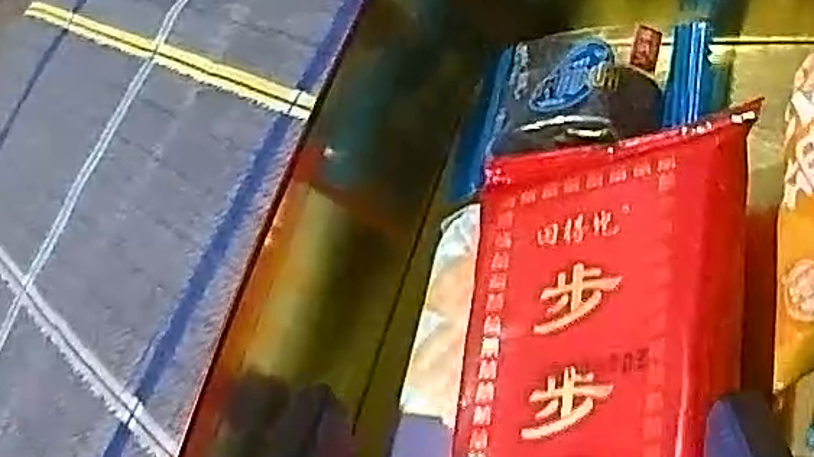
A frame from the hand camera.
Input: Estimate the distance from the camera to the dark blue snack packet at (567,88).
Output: roughly 19.7 centimetres
